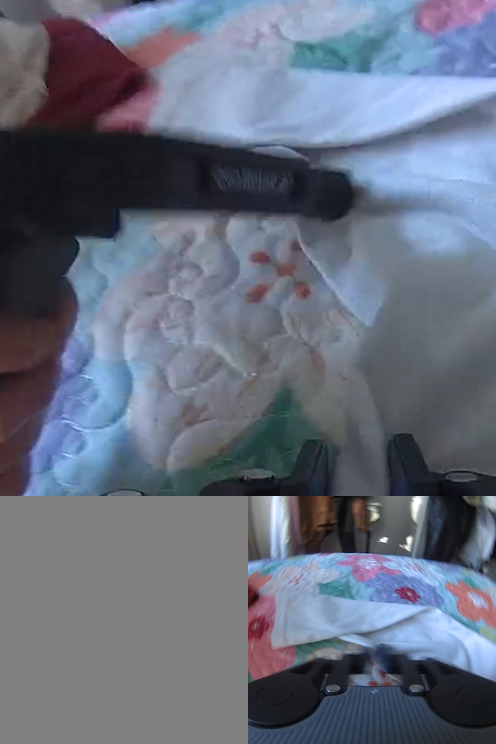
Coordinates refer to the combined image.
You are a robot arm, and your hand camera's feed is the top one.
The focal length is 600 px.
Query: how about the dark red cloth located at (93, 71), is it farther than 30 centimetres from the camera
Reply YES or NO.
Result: YES.
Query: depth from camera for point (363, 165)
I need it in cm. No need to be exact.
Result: About 23 centimetres.
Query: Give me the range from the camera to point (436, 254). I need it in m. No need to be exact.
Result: About 0.17 metres.
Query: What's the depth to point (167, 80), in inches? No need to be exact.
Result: About 16 inches.
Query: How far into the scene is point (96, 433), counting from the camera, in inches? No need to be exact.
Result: About 7 inches.
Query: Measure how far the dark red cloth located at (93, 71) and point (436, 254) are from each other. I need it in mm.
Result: About 355 millimetres.
